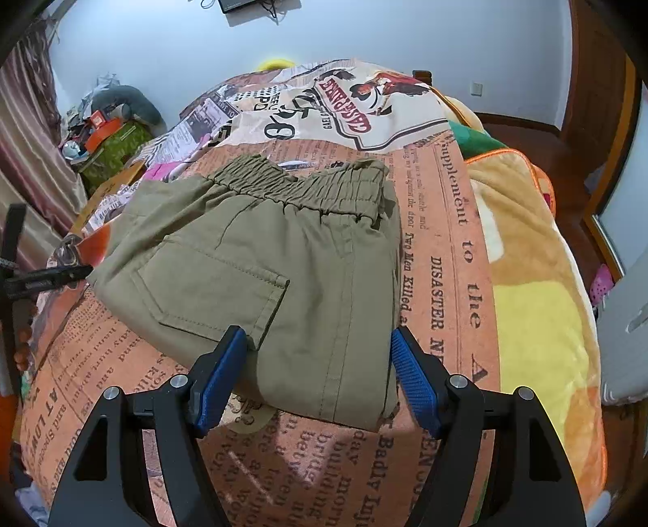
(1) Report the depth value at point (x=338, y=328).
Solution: 12.3 centimetres
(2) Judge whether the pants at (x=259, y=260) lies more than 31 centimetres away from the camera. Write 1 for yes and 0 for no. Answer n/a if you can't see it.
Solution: 0
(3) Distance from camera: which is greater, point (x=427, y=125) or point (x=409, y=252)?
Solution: Point (x=427, y=125)
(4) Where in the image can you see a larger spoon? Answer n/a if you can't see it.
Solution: n/a
